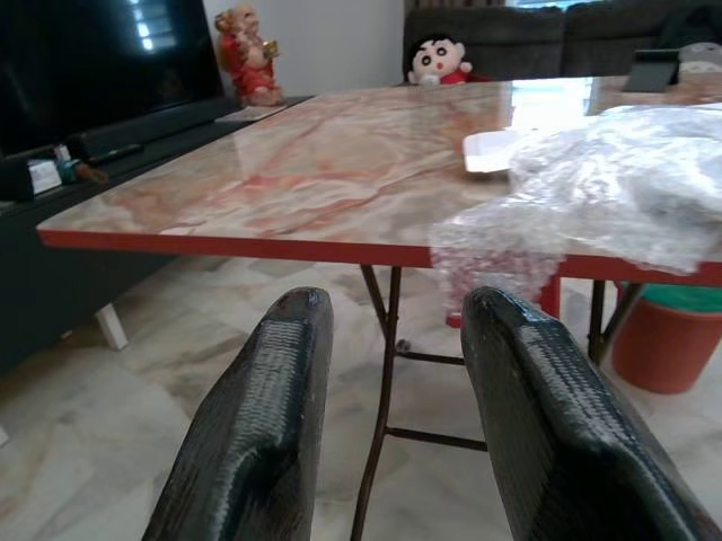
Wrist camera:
closer: the surface at x=535, y=313 or the surface at x=703, y=242: The surface at x=535, y=313
closer: the surface at x=677, y=260 or the surface at x=662, y=125: The surface at x=677, y=260
closer: the surface at x=257, y=340 or the surface at x=63, y=219: The surface at x=257, y=340
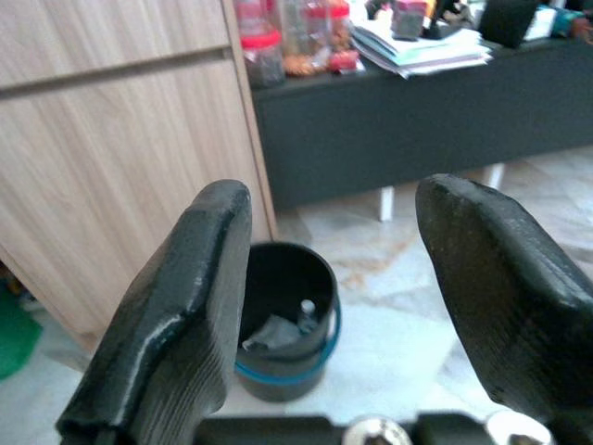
closer: the surface at x=228, y=151 or the surface at x=136, y=15: The surface at x=136, y=15
closer: the surface at x=5, y=222 or the surface at x=61, y=95: The surface at x=61, y=95
closer: the surface at x=496, y=393 or the surface at x=417, y=313: The surface at x=496, y=393
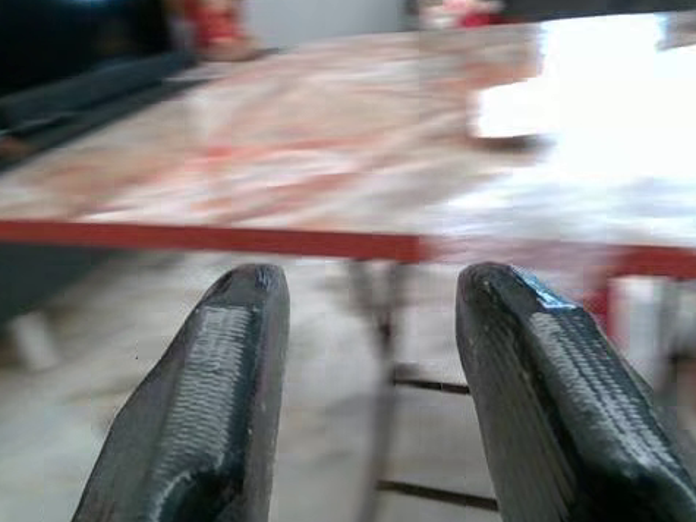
closer: the surface at x=468, y=132 or the surface at x=390, y=220: The surface at x=390, y=220
closer: the surface at x=682, y=200 or the surface at x=314, y=201: The surface at x=682, y=200
closer: the surface at x=585, y=173 or the surface at x=441, y=140: The surface at x=585, y=173
